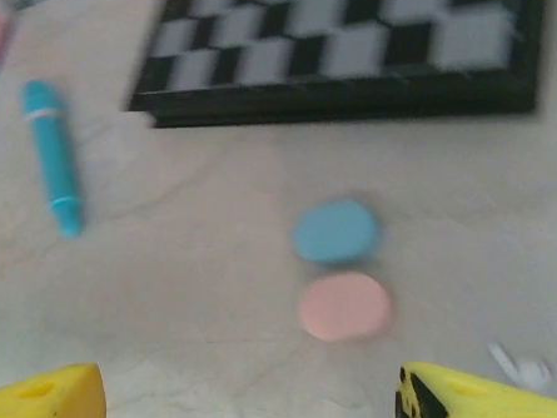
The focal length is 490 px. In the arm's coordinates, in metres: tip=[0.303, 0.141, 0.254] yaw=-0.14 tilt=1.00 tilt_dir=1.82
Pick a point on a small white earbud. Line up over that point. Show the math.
Small white earbud: pixel (518, 366)
Spot straight below the gripper: (467, 415)
Gap right in the picture ≈ 0.033 m
Gap up in the picture ≈ 0.025 m
Picture right, in the arm's axes = (cos(yaw), sin(yaw)) = (cos(-0.14), sin(-0.14)) = (0.990, -0.140)
Picture up, in the arm's axes = (-sin(yaw), cos(yaw)) = (0.140, 0.990)
Move = gap right * picture right + gap up * picture up = 0.033 * (0.990, -0.140) + 0.025 * (0.140, 0.990) = (0.036, 0.020) m
New position = tip + move = (0.303, 0.141) + (0.036, 0.020) = (0.339, 0.161) m
Distance to move = sqrt(0.036^2 + 0.020^2) = 0.041 m
Lined up already (within 0.02 m)? 0.041 >= 0.02, so no
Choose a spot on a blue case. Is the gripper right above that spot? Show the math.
Blue case: pixel (336, 232)
Spot straight below the gripper: (467, 415)
Gap right in the picture ≈ -0.058 m
Gap up in the picture ≈ 0.118 m
Picture right, in the arm's axes = (cos(yaw), sin(yaw)) = (cos(-0.14), sin(-0.14)) = (0.990, -0.140)
Picture up, in the arm's axes = (-sin(yaw), cos(yaw)) = (0.140, 0.990)
Move = gap right * picture right + gap up * picture up = -0.058 * (0.990, -0.140) + 0.118 * (0.140, 0.990) = (-0.041, 0.125) m
New position = tip + move = (0.303, 0.141) + (-0.041, 0.125) = (0.262, 0.266) m
Distance to move = sqrt((-0.041)^2 + 0.125^2) = 0.132 m
Lined up (within 0.02 m)? 0.132 >= 0.02, so no
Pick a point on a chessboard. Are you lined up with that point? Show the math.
Chessboard: pixel (347, 26)
Spot straight below the gripper: (467, 415)
Gap right in the picture ≈ -0.026 m
Gap up in the picture ≈ 0.269 m
Picture right, in the arm's axes = (cos(yaw), sin(yaw)) = (cos(-0.14), sin(-0.14)) = (0.990, -0.140)
Picture up, in the arm's axes = (-sin(yaw), cos(yaw)) = (0.140, 0.990)
Move = gap right * picture right + gap up * picture up = -0.026 * (0.990, -0.140) + 0.269 * (0.140, 0.990) = (0.012, 0.270) m
New position = tip + move = (0.303, 0.141) + (0.012, 0.270) = (0.315, 0.411) m
Distance to move = sqrt(0.012^2 + 0.270^2) = 0.270 m
Lined up (within 0.02 m)? 0.270 >= 0.02, so no
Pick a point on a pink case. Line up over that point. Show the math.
Pink case: pixel (346, 304)
Spot straight below the gripper: (467, 415)
Gap right in the picture ≈ -0.057 m
Gap up in the picture ≈ 0.068 m
Picture right, in the arm's axes = (cos(yaw), sin(yaw)) = (cos(-0.14), sin(-0.14)) = (0.990, -0.140)
Picture up, in the arm's axes = (-sin(yaw), cos(yaw)) = (0.140, 0.990)
Move = gap right * picture right + gap up * picture up = -0.057 * (0.990, -0.140) + 0.068 * (0.140, 0.990) = (-0.047, 0.075) m
New position = tip + move = (0.303, 0.141) + (-0.047, 0.075) = (0.256, 0.216) m
Distance to move = sqrt((-0.047)^2 + 0.075^2) = 0.089 m
Lined up already (within 0.02 m)? 0.089 >= 0.02, so no
